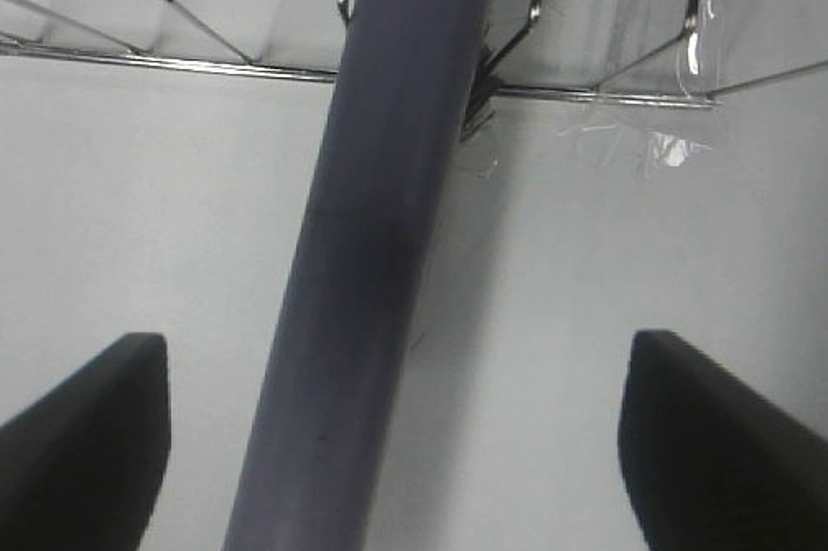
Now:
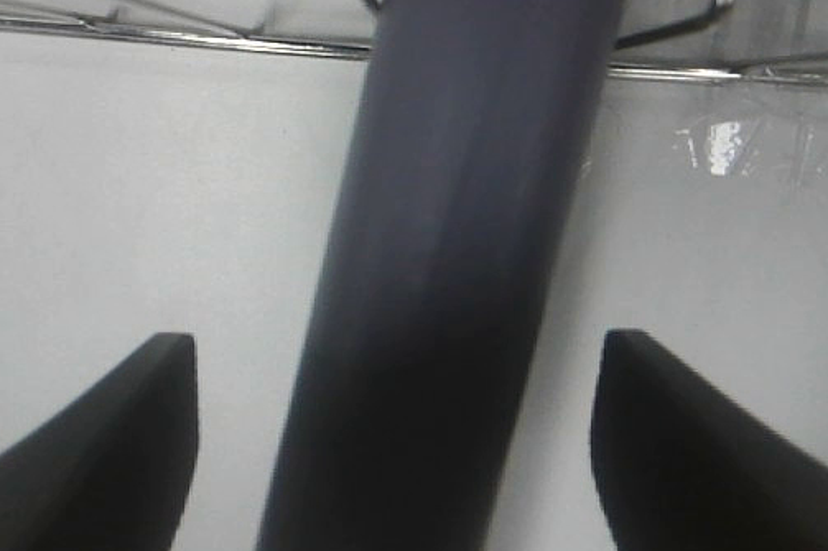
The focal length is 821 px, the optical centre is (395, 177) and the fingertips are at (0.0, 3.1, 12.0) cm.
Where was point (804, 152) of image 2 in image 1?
[647, 151]
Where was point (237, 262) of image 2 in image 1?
[237, 236]
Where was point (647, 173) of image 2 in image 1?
[539, 166]
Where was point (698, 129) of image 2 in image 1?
[573, 133]
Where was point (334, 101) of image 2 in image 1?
[312, 113]
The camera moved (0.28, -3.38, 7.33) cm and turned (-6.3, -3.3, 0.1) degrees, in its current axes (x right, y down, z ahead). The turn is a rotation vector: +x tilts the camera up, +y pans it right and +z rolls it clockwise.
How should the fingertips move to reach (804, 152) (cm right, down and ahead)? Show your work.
Same point in image 1: (647, 151)
Lens distortion: small
Corrected for the turn = (647, 151) rotated by (6.3, 3.3, -0.1) degrees = (702, 58)
Parallax in x = 702 - 804 = -102 px
Pixels from centre = 702 - 395 = 307 px
Depth = (focal length · move right - pixels from centre · move ahead) / parallax = (821 · 0.28 - 307 · 7.33) / (-102) = (229.88 - 2250.31) / (-102) = -2020.43 / (-102) = 19.8 cm
Right of the camera ≈ 9.7 cm
Down from the camera ≈ -0.6 cm
Offset = (right, down, depth) - fingertips = (9.7, -0.6, 19.8) - (0.0, 3.1, 12.0) = (9.7, -3.7, 7.8) cm
Would the fingertips close on that exact spot? no
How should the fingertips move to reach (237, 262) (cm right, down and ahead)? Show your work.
Same point in image 1: (237, 236)
Lens distortion: small
Corrected for the turn = (237, 236) rotated by (6.3, 3.3, -0.1) degrees = (286, 146)
Parallax in y = 146 - 262 = -116 px
Pixels from centre = 146 - 177 = -31 px
Depth = (focal length · move down - pixels from centre · move ahead) / parallax = (821 · (-3.38) - (-31) · 7.33) / (-116) = (-2774.98 - (-227.23)) / (-116) = -2547.75 / (-116) = 22.0 cm
Right of the camera = (x - centre x) · depth / focal length = (237 - 395) · 22.0 / 821 = -4.2 cm
Down from the camera = (y - centre y) · depth / focal length = (262 - 177) · 22.0 / 821 = 2.3 cm
Offset = (right, down, depth) - fingertips = (-4.2, 2.3, 22.0) - (0.0, 3.1, 12.0) = (-4.2, -0.8, 10.0) cm
Would the fingertips close on that exact spot? no
